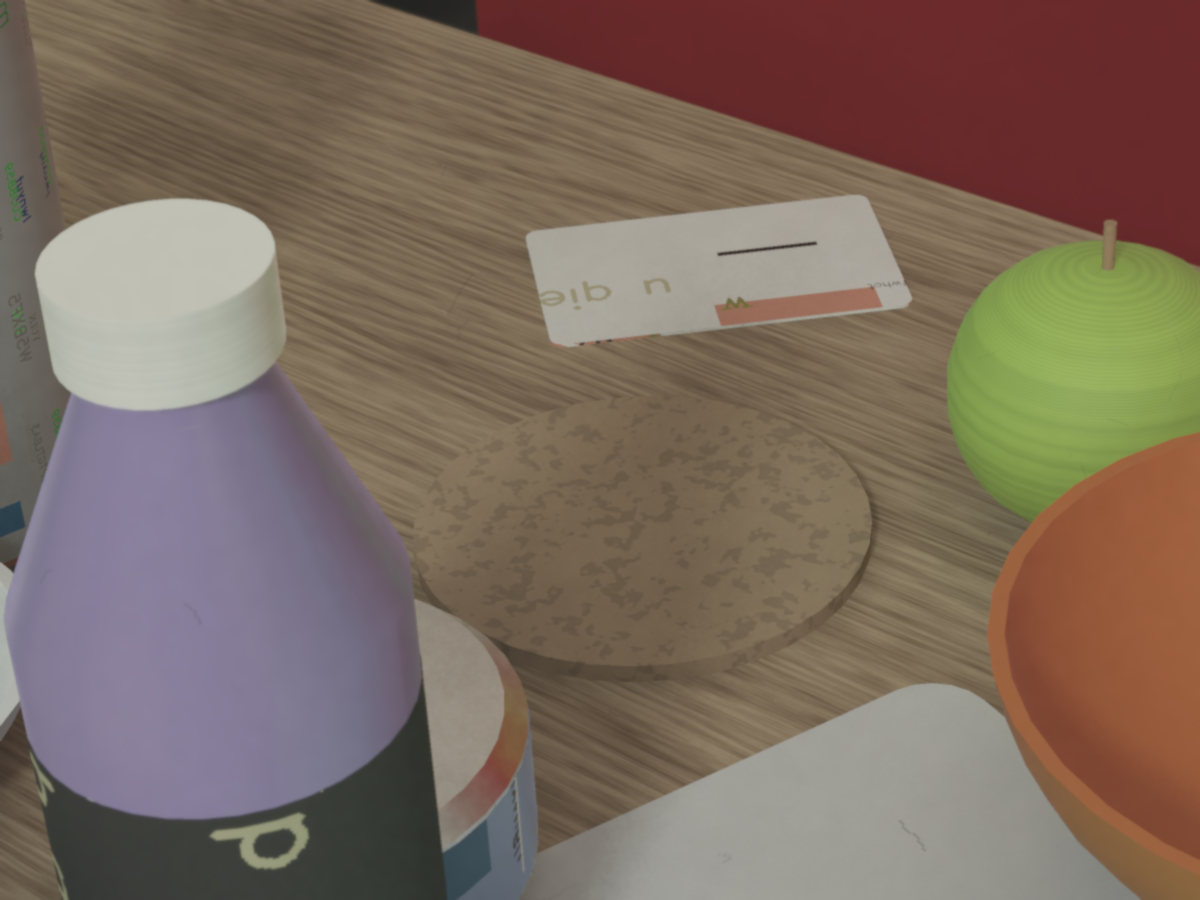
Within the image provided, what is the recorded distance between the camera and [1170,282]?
1.828ft

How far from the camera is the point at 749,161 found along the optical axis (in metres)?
0.723

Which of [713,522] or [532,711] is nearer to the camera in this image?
[532,711]

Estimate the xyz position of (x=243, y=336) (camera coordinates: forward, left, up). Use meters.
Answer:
(0.349, 0.044, 0.014)

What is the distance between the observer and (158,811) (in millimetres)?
370

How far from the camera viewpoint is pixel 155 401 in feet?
1.142

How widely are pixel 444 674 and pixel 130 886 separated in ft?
0.414

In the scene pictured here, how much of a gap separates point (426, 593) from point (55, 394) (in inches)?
3.40

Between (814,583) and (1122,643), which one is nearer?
(1122,643)

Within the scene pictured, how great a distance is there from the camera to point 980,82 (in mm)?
892

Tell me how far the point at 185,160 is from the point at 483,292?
109 mm

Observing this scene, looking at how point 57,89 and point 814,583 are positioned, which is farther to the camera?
point 57,89

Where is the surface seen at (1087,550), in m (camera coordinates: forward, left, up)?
(0.522, -0.090, -0.019)

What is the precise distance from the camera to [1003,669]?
18.82 inches

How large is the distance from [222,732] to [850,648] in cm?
21.8

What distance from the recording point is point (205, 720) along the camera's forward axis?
36.1 centimetres

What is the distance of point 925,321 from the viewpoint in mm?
655
